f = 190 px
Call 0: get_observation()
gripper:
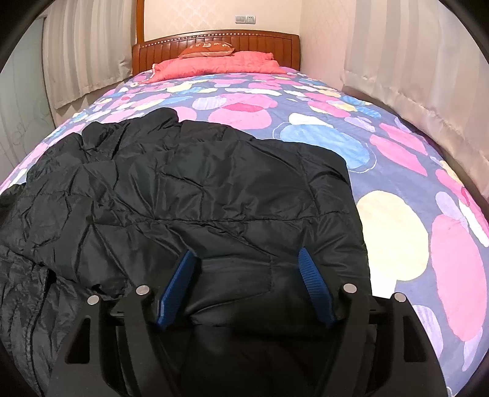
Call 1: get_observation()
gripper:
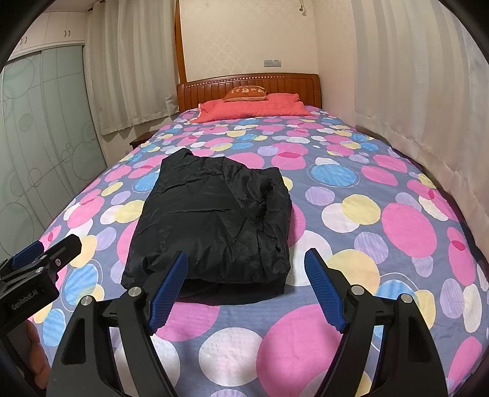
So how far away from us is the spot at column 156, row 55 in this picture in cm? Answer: 130.3
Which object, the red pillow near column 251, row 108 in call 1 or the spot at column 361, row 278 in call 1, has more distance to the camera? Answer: red pillow near column 251, row 108 in call 1
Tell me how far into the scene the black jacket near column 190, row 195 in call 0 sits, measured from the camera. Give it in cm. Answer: 14.2
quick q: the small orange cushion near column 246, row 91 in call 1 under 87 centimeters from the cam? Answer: Nope
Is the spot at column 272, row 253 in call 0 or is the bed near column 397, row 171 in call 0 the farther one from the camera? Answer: bed near column 397, row 171 in call 0
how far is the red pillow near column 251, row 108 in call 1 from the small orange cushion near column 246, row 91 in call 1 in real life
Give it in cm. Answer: 17.9
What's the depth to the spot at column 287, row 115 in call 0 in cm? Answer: 33.3
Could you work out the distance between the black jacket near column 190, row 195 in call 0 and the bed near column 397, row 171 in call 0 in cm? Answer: 28.2
